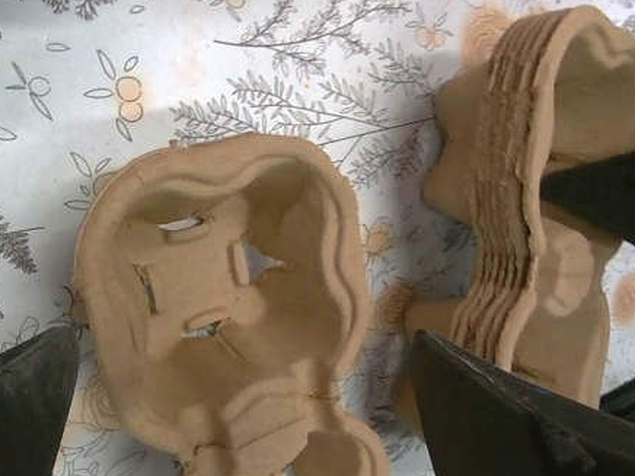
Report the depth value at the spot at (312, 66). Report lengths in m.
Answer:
0.253 m.
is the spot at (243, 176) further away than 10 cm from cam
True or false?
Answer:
True.
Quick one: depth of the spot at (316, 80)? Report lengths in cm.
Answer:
25.5 cm.
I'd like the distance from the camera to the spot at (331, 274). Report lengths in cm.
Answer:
21.7 cm.
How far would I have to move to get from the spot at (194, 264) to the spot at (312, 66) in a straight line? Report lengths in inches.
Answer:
3.9 in.
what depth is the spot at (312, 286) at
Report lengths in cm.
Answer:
22.2 cm.
